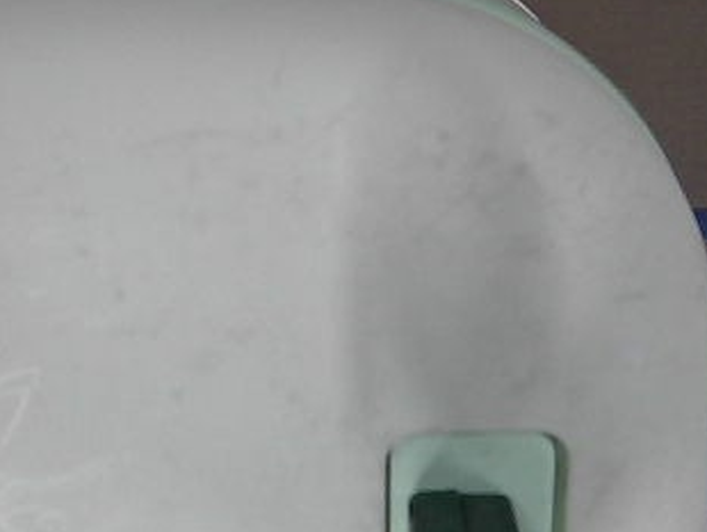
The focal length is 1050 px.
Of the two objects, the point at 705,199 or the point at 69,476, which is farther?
the point at 705,199

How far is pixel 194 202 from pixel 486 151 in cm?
3.9

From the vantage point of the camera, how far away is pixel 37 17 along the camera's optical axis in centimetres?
14.5

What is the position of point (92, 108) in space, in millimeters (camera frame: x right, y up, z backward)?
(-35, 21, -140)

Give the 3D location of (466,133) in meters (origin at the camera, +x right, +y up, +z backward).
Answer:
(0.015, 0.018, -0.139)

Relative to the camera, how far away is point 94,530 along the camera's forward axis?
0.516 feet

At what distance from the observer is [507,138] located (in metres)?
0.14

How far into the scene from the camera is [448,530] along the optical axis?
148 mm

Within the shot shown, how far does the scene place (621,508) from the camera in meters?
0.15

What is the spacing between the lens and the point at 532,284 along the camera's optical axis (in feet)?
0.47

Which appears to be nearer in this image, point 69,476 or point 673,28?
point 69,476

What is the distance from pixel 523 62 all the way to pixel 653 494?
6.5cm

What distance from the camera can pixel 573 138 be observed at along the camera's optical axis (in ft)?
0.47

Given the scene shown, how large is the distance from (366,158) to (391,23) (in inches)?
0.80

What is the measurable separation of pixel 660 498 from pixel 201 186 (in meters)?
0.08

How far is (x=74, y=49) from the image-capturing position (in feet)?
0.46

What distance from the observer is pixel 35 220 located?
0.470ft

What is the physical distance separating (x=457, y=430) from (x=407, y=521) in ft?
0.05

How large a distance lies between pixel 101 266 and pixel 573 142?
0.217ft

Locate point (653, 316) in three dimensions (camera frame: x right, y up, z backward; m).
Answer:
(0.042, -0.007, -0.147)

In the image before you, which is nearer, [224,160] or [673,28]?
[224,160]
